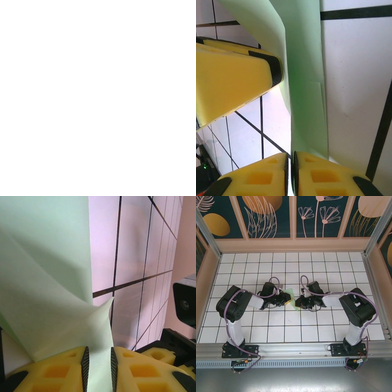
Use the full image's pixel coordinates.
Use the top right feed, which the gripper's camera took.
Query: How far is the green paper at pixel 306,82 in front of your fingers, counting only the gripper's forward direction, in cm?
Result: 2.0
